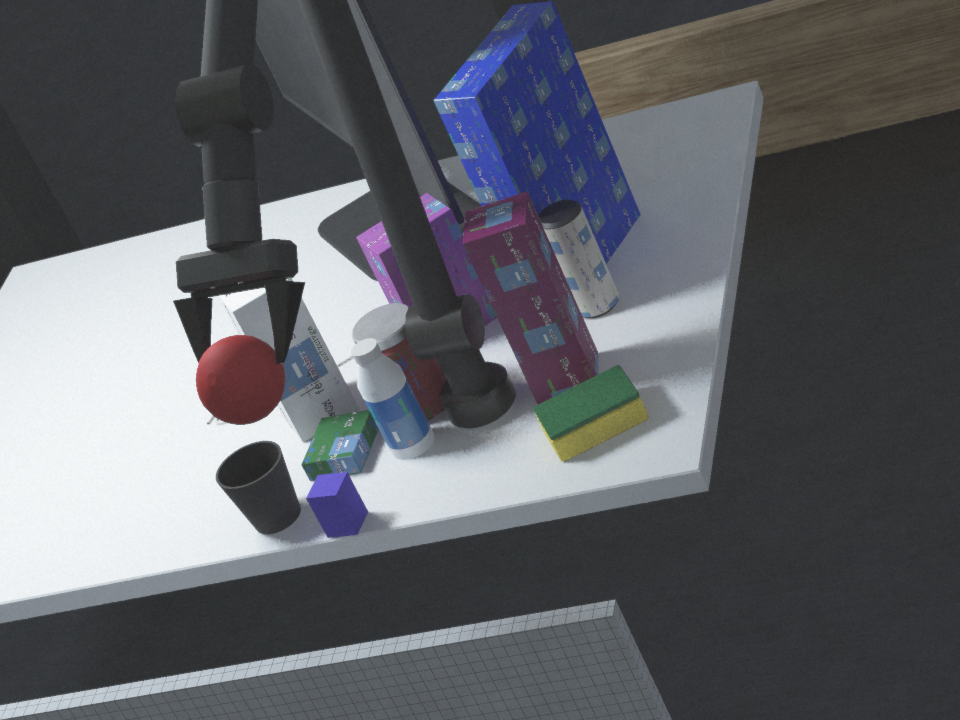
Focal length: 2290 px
What depth would a depth sensor at the camera report for the box near (530, 295)?
A: 243 cm B: 116 cm
-> A
What depth would a depth sensor at the camera report for the block near (337, 504)?
A: 108 cm B: 242 cm C: 72 cm D: 161 cm
-> B
What depth would a depth sensor at the camera report for the can near (579, 257)?
A: 255 cm B: 361 cm C: 509 cm D: 718 cm
-> A
What depth would a depth sensor at the camera report for pixel (245, 588)?
A: 171 cm B: 352 cm
-> B
